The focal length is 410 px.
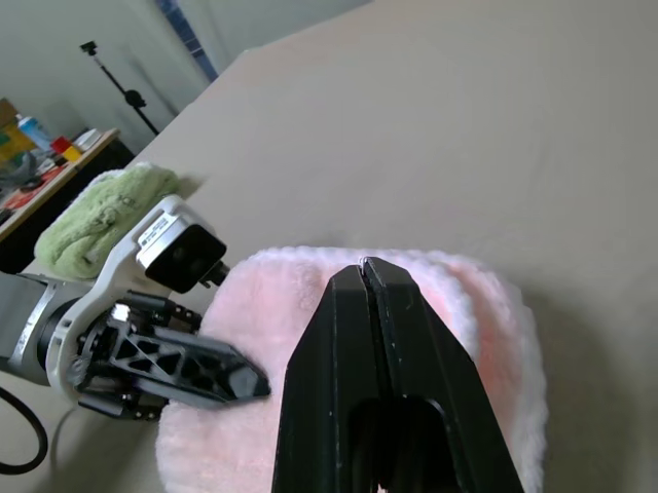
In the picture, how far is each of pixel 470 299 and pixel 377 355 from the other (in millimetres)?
77

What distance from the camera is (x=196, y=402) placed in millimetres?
176

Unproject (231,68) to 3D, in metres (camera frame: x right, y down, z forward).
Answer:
(-0.193, -0.363, 0.831)

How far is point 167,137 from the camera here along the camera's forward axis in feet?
2.312

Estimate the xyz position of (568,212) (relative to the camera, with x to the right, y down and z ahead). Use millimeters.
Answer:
(122, -17, 204)

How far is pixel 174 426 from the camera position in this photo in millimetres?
176

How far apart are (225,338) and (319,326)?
134 mm

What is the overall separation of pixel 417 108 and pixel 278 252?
214 mm

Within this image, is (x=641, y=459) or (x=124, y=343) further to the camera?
(x=124, y=343)

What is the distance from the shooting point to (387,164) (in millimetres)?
313

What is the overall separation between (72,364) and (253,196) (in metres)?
0.222

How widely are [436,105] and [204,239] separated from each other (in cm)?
22.2

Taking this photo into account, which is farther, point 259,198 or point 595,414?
point 259,198

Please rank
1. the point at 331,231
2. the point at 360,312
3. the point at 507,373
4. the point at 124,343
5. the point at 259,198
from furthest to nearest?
the point at 259,198, the point at 331,231, the point at 124,343, the point at 507,373, the point at 360,312

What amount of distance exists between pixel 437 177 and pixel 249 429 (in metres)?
0.195

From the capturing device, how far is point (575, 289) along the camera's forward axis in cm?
17.5

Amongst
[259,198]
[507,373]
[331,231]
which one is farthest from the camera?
[259,198]

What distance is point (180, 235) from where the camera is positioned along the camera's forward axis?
224mm

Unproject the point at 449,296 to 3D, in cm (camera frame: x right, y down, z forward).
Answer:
(4.0, 1.7, 13.2)

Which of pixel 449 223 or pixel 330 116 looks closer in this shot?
pixel 449 223

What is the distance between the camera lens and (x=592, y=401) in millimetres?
145

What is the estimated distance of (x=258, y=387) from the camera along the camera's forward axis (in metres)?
0.162

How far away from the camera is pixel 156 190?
1.552ft
